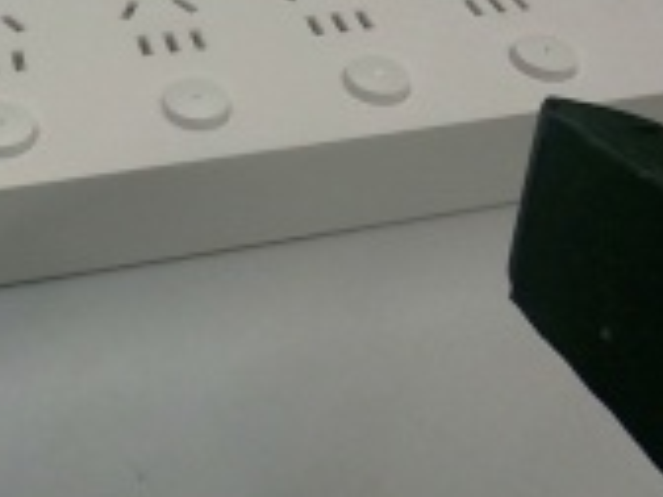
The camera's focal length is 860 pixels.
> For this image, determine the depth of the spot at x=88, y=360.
17.4 cm
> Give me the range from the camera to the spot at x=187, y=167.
17.5 cm
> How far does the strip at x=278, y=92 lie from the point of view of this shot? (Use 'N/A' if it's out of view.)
19.3 cm
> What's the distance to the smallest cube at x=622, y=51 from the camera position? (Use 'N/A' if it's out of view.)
N/A
